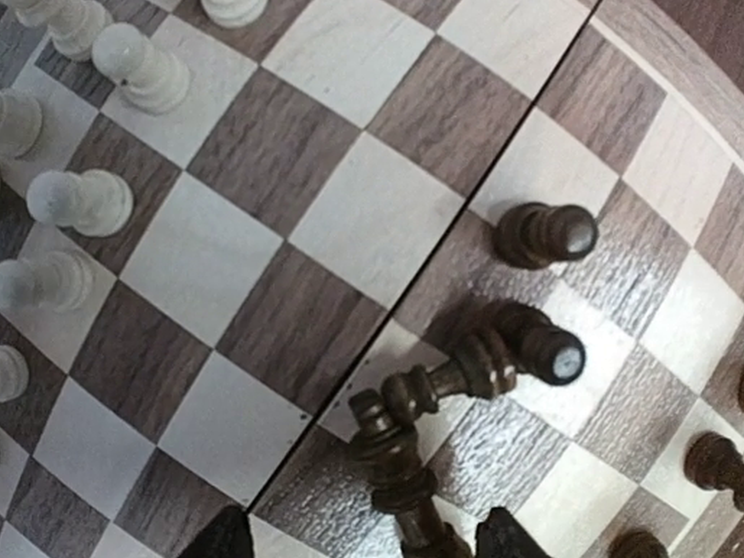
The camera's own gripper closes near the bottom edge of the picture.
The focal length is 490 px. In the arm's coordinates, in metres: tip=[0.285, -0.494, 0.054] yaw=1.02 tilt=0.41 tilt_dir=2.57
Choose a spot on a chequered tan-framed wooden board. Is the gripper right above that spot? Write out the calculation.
Chequered tan-framed wooden board: at (428, 81)
Going straight down, the gripper lands at: (364, 494)
Offset right in the picture ≈ 0.014 m
Offset up in the picture ≈ 0.099 m
Picture right, in the arm's axes = (cos(yaw), sin(yaw)) = (cos(1.02), sin(1.02)) = (0.523, 0.852)
Picture up, in the arm's axes = (-sin(yaw), cos(yaw)) = (-0.852, 0.523)
Move = offset right × picture right + offset up × picture up = 0.014 × (0.523, 0.852) + 0.099 × (-0.852, 0.523) = (-0.077, 0.064) m
Goal = tip + move = (0.285, -0.494) + (-0.077, 0.064) = (0.208, -0.430) m
Distance to move = √((-0.077)² + 0.064²) = 0.100 m
Lined up (within 0.02 m)? 0.100 ≥ 0.02, so no
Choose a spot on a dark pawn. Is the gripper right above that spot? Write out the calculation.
Dark pawn: at (538, 236)
Going straight down, the gripper lands at: (364, 494)
Offset right in the picture ≈ 0.033 m
Offset up in the picture ≈ 0.061 m
Picture right, in the arm's axes = (cos(yaw), sin(yaw)) = (cos(1.02), sin(1.02)) = (0.523, 0.852)
Picture up, in the arm's axes = (-sin(yaw), cos(yaw)) = (-0.852, 0.523)
Move = offset right × picture right + offset up × picture up = 0.033 × (0.523, 0.852) + 0.061 × (-0.852, 0.523) = (-0.035, 0.060) m
Goal = tip + move = (0.285, -0.494) + (-0.035, 0.060) = (0.250, -0.434) m
Distance to move = √((-0.035)² + 0.060²) = 0.069 m
Lined up (within 0.02 m)? 0.069 ≥ 0.02, so no
